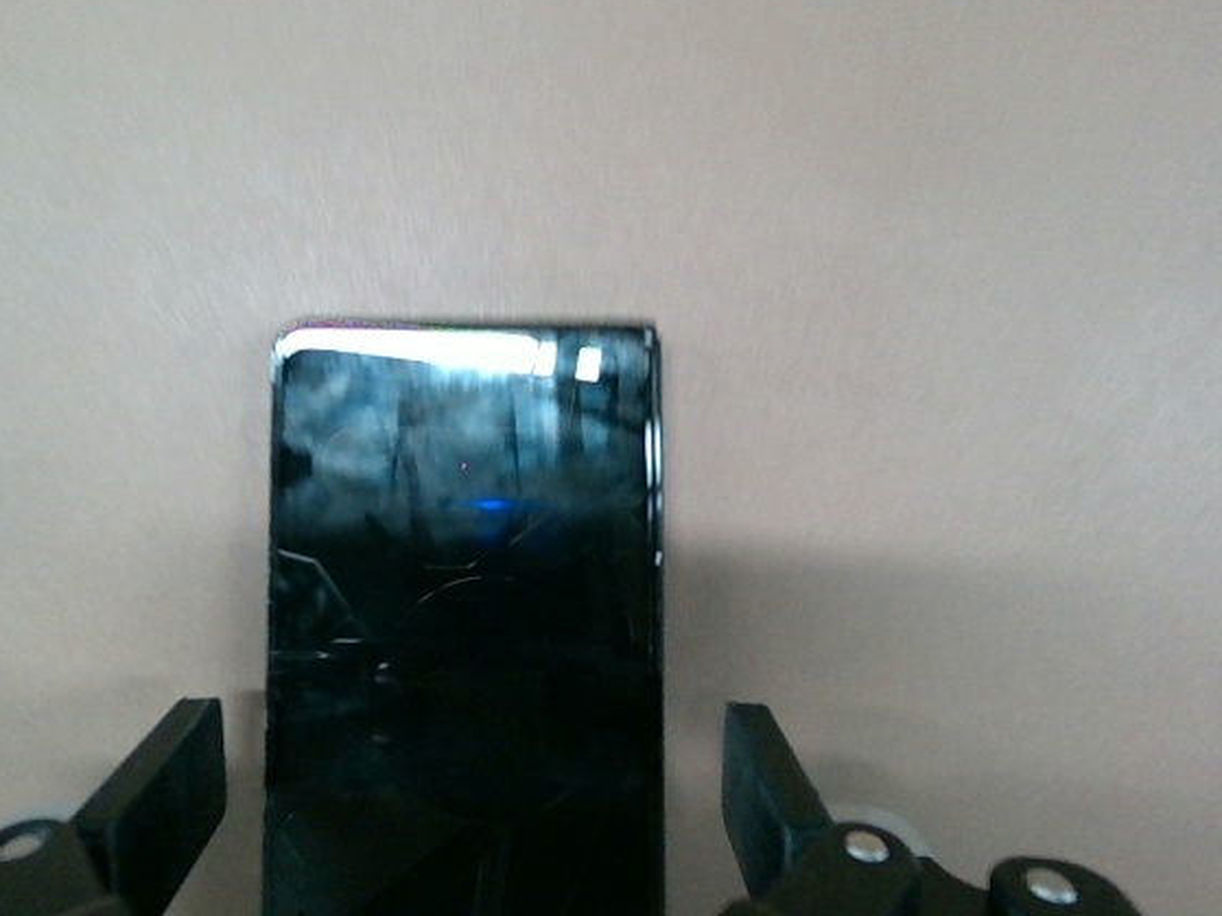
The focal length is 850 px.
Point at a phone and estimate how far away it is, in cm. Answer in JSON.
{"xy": [466, 680], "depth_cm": 15.1}
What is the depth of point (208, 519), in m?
0.16
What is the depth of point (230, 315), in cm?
16.2
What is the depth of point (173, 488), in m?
0.16
